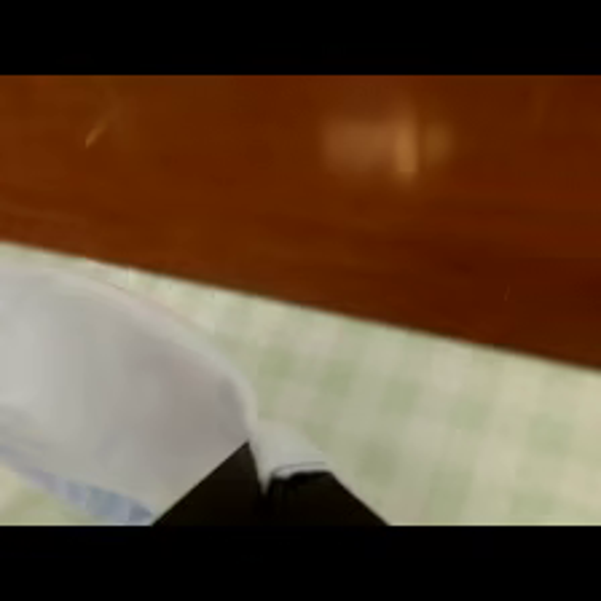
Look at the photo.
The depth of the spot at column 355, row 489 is 636 millimetres.
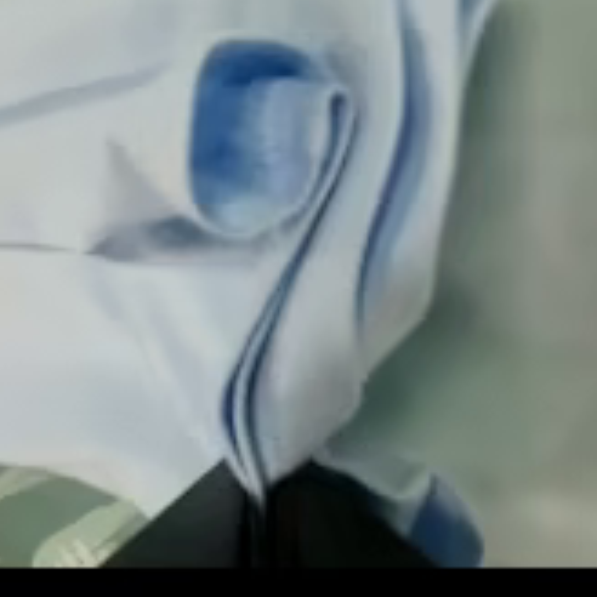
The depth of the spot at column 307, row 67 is 171 millimetres.
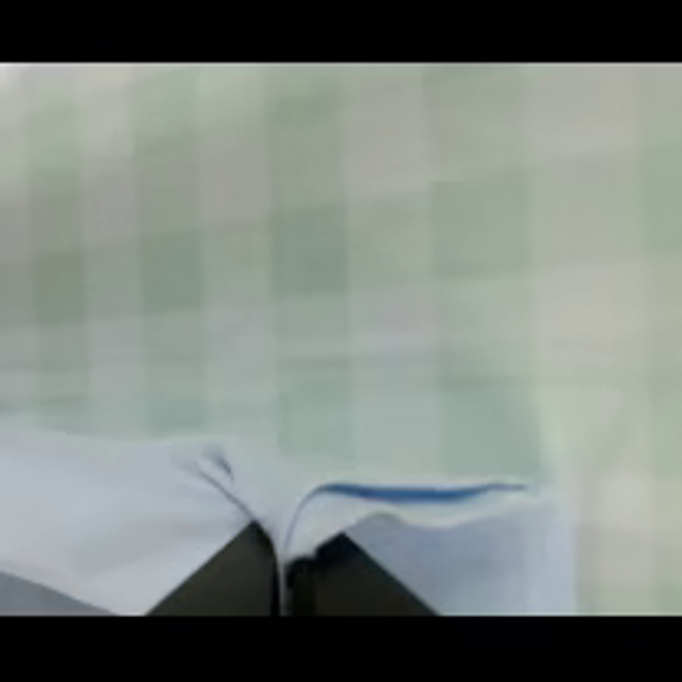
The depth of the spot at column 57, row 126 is 409 millimetres.
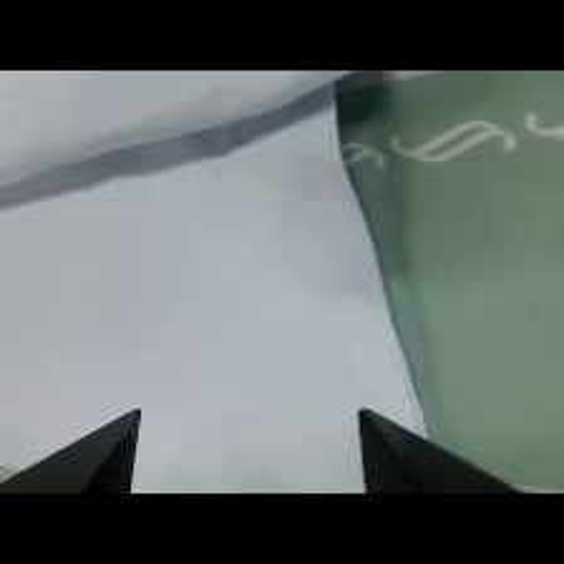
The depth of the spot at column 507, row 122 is 155 millimetres.
